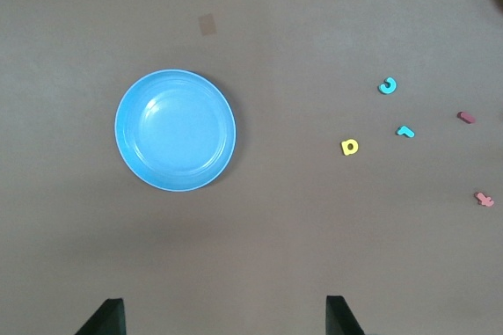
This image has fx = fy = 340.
sideways offset of the blue plate at pixel (174, 120) from fingertips (meters; use signs: + is right): -0.114
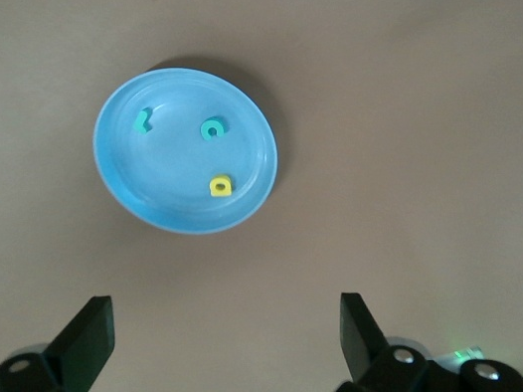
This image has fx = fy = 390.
sideways offset of the blue plate at pixel (176, 128) from fingertips (meters; count right as positive): -0.074
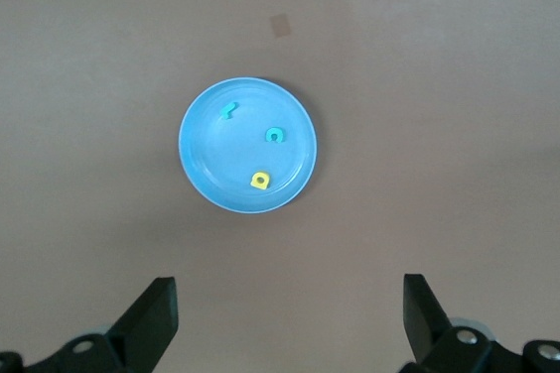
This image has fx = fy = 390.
sideways offset of the blue plate at pixel (246, 132) from fingertips (meters; count right as positive): -0.093
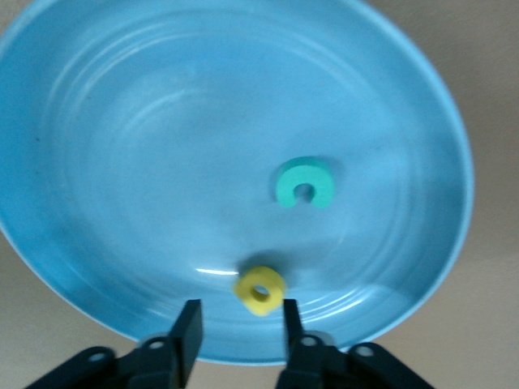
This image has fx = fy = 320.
sideways offset of the blue plate at pixel (156, 115) from fingertips (meters; use signs: + is right): -0.032
